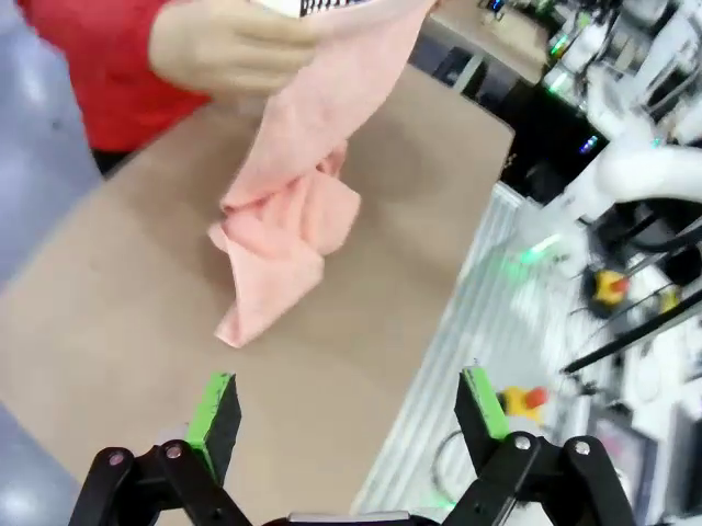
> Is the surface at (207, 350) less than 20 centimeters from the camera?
Nope
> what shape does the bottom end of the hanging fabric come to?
a rough point
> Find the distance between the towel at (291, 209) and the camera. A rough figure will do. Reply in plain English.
It's 53 centimeters away.
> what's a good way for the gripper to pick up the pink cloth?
pinch a raised fold gently and lift it slowly so it doesn't slip out.
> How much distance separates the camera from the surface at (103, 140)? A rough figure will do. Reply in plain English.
Somewhere near 68 centimeters.
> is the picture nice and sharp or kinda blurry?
a bit blurry
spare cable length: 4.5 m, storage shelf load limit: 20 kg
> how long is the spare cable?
the spare cable is 4.5 m long.
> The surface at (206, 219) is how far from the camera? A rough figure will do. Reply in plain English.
About 61 centimeters.
